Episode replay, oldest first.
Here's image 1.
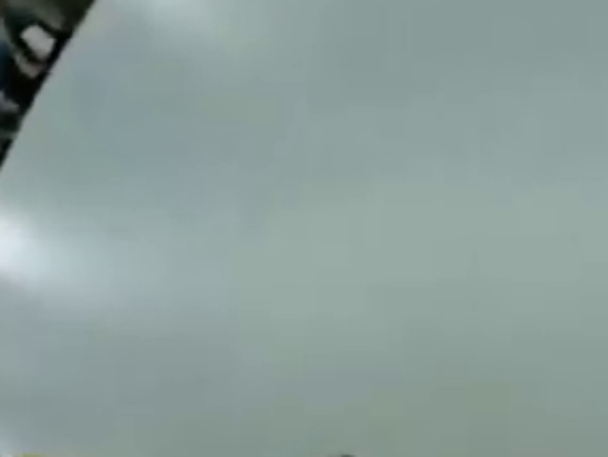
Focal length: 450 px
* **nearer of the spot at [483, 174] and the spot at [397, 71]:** the spot at [483, 174]
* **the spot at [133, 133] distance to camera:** 353 mm
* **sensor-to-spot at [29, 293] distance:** 368 mm
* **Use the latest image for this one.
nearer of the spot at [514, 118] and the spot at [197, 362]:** the spot at [514, 118]
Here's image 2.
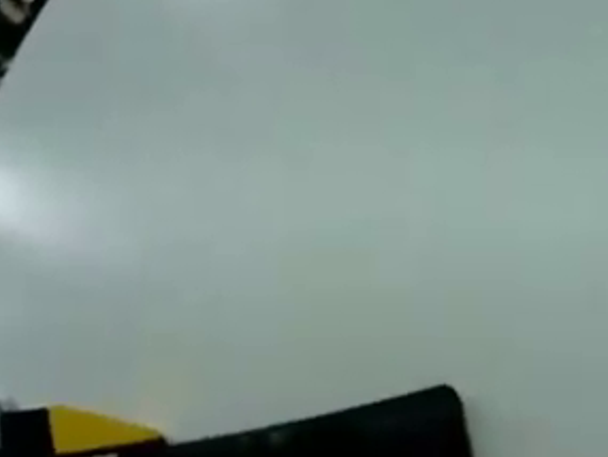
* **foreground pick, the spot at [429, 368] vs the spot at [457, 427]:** the spot at [457, 427]
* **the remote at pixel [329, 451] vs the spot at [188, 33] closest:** the remote at pixel [329, 451]
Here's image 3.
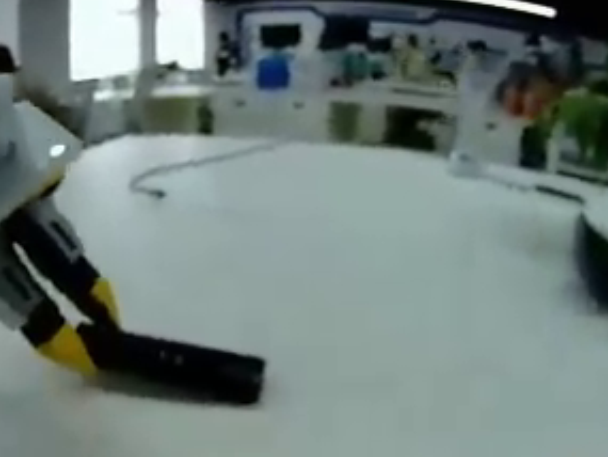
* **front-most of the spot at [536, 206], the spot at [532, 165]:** the spot at [536, 206]
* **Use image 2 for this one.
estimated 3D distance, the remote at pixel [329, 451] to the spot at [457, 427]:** 39 mm
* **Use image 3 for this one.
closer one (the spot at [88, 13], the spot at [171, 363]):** the spot at [171, 363]
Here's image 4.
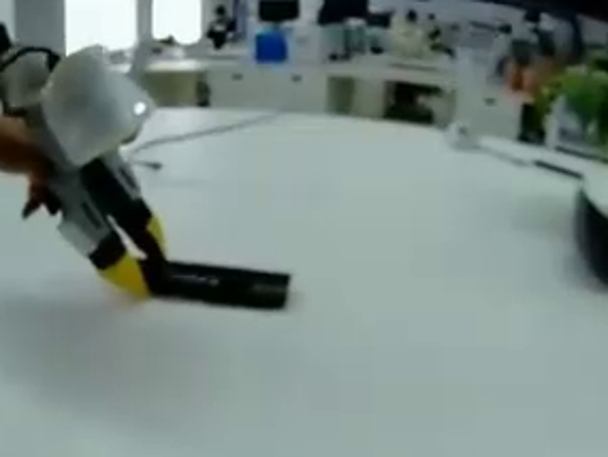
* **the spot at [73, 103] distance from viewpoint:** 268 mm
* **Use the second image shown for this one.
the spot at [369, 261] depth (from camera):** 160 mm
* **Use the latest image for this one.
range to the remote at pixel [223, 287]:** 371 mm
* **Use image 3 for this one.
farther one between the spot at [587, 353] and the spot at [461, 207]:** the spot at [461, 207]
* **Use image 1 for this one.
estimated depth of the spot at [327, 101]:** 221 mm
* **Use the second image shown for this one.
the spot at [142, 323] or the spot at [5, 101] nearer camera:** the spot at [142, 323]
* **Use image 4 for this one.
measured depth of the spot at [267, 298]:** 368 mm
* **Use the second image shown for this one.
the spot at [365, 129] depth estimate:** 182 mm
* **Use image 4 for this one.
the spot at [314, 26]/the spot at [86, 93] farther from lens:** the spot at [314, 26]
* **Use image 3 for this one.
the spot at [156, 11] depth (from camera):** 4930 mm
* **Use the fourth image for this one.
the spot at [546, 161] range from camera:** 899 mm
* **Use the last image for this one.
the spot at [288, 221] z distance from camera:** 533 mm
